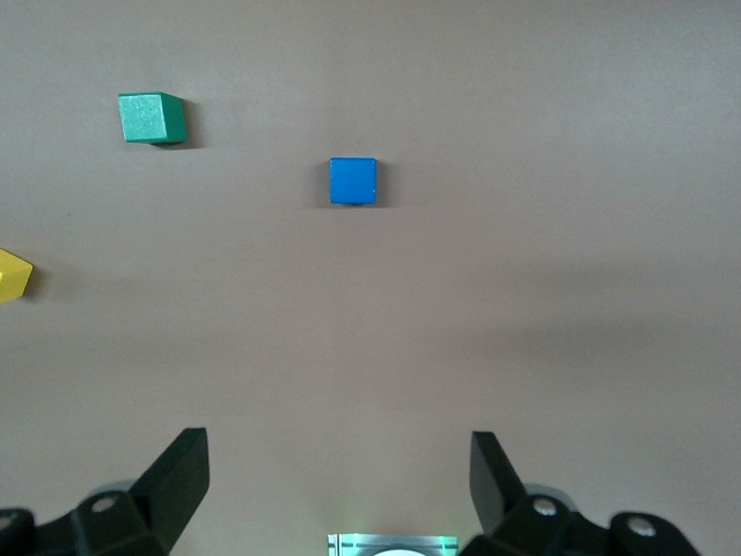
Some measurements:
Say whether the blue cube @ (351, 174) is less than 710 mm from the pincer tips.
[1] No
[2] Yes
2
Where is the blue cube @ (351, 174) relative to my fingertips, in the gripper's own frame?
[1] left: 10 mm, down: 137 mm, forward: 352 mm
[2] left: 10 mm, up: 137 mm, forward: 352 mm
2
